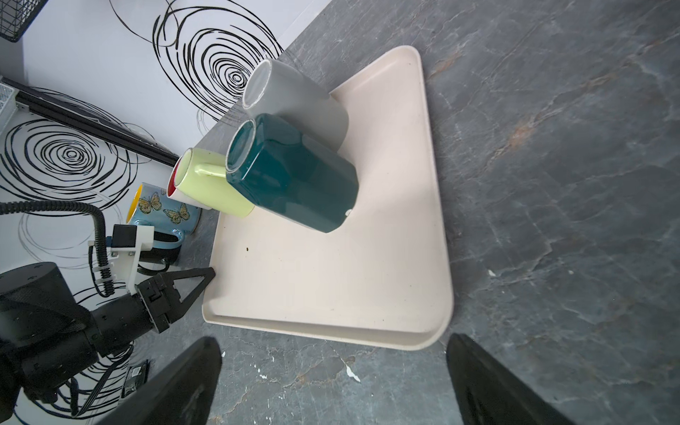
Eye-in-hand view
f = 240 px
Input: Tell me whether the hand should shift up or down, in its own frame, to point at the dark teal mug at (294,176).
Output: Up.
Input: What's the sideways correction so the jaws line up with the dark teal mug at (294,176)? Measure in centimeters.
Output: Left by 3.4 centimeters.
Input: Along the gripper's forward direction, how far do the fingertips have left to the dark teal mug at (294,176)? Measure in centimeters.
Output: 13.2 centimeters.
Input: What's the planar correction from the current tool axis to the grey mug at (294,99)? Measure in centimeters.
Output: Left by 4.2 centimeters, up by 7.5 centimeters.
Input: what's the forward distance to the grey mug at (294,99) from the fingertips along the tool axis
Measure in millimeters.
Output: 206 millimeters.
